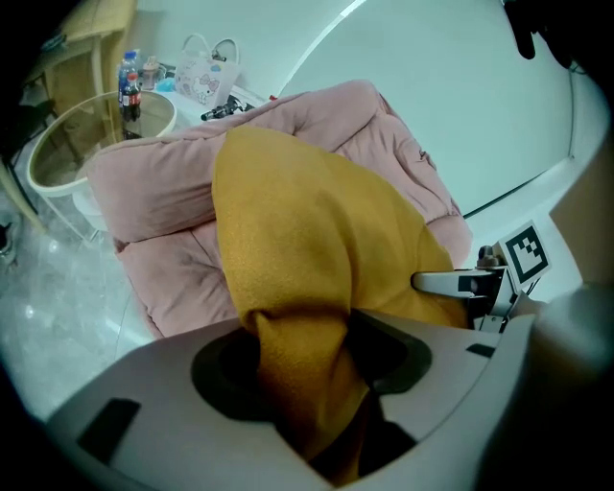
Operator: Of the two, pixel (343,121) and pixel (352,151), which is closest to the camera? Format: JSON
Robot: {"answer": "pixel (343,121)"}
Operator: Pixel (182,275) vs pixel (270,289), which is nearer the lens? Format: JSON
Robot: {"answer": "pixel (270,289)"}
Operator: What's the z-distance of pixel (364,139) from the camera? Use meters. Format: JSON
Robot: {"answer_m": 0.355}
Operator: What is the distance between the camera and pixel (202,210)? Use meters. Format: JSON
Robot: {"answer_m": 0.245}
